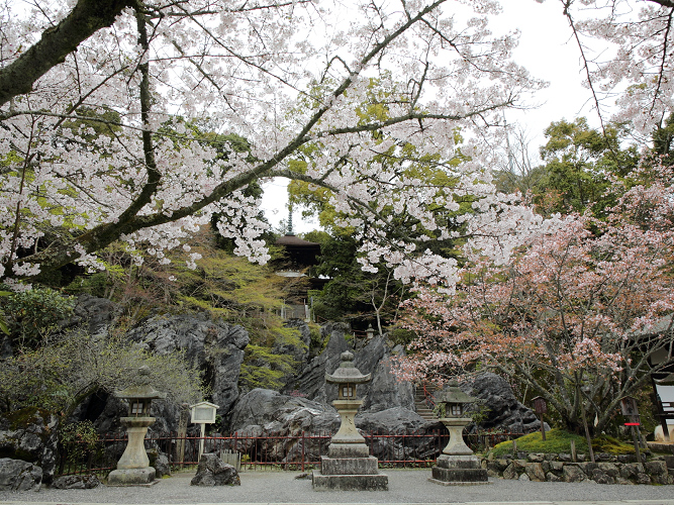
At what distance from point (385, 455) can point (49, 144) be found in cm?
910

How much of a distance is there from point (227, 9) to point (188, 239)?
11.1 m

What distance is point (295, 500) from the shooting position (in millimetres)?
5285

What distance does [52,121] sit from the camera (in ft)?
16.0

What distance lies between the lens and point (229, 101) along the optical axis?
4.46 meters

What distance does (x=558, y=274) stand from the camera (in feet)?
23.2

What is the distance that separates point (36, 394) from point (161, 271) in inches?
247

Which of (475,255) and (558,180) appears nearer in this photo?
(475,255)

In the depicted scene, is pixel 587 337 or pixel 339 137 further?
pixel 587 337

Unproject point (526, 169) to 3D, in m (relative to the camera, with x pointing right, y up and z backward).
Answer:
(8.63, 3.78, -18.05)

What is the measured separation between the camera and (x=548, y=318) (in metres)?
8.14

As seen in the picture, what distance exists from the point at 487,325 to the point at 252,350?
890 centimetres

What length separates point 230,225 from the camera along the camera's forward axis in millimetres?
6036

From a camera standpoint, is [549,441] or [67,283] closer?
[549,441]

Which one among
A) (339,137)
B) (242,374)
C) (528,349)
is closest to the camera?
(339,137)

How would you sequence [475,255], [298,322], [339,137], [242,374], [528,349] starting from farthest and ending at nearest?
[298,322]
[242,374]
[475,255]
[528,349]
[339,137]

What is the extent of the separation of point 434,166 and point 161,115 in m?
2.80

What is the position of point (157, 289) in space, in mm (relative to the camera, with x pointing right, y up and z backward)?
(-5940, -1220, -13392)

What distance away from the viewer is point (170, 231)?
6081 mm

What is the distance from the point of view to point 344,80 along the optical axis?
391cm

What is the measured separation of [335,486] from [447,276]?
365 cm

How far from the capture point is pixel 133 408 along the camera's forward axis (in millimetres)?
6916

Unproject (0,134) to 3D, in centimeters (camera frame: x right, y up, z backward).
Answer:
(-421, 147, -511)
